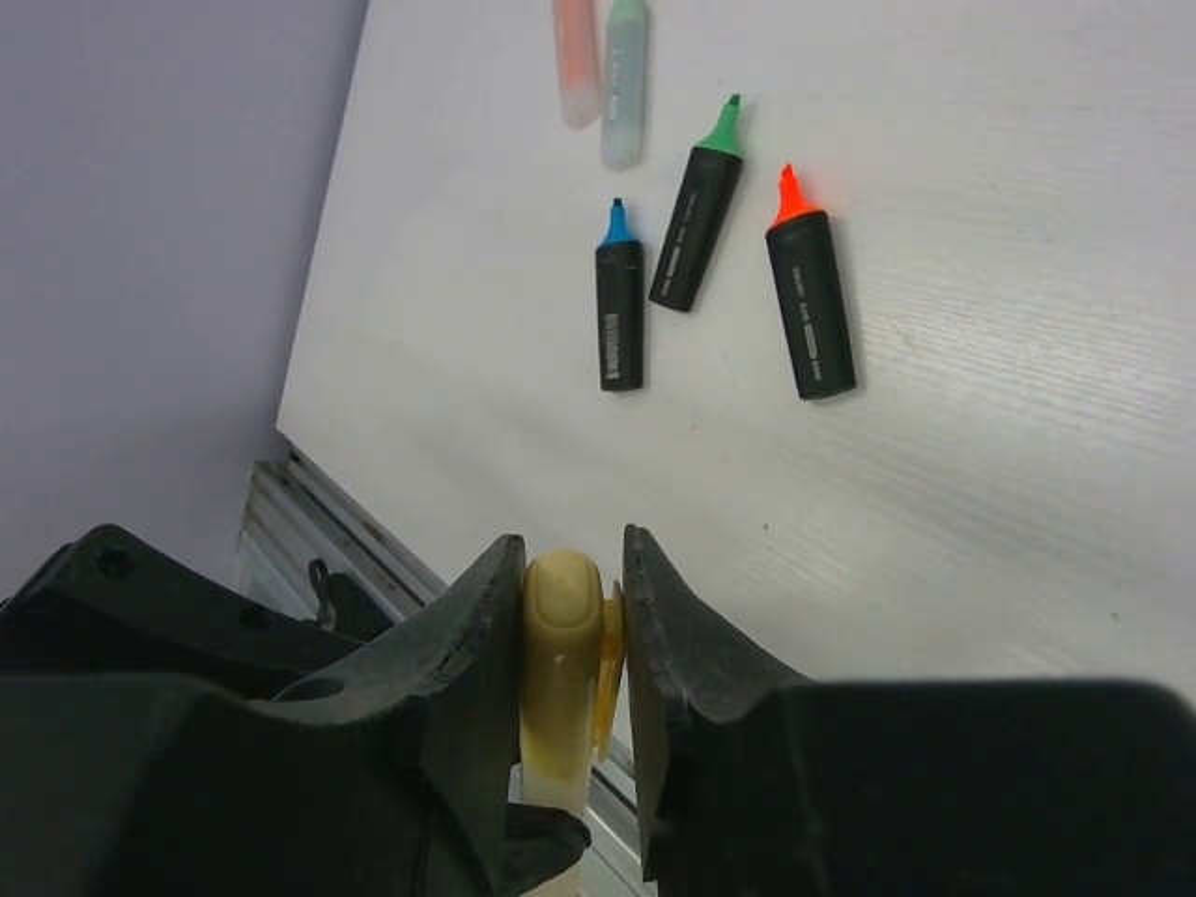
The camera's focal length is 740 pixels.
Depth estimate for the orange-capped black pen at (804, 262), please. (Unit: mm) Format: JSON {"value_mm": 292}
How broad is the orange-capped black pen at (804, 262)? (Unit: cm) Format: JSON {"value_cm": 2.4}
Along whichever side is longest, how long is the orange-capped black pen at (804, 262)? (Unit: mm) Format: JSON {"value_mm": 98}
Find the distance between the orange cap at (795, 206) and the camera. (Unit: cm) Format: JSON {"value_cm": 30.0}
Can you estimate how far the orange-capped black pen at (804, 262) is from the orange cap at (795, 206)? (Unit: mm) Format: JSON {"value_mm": 26}
